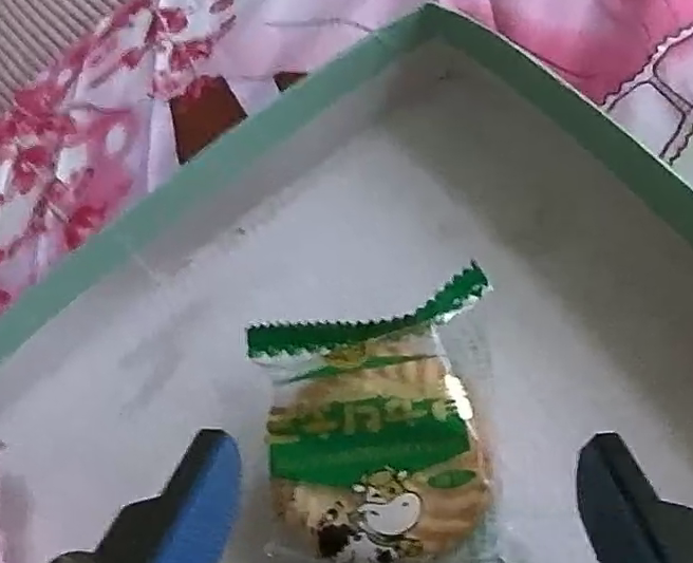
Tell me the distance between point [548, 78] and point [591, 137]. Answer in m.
0.020
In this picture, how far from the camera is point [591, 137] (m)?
0.158
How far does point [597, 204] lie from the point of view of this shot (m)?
0.165
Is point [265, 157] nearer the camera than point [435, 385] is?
No.
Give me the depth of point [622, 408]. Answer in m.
0.143
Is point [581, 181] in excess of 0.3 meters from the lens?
No.
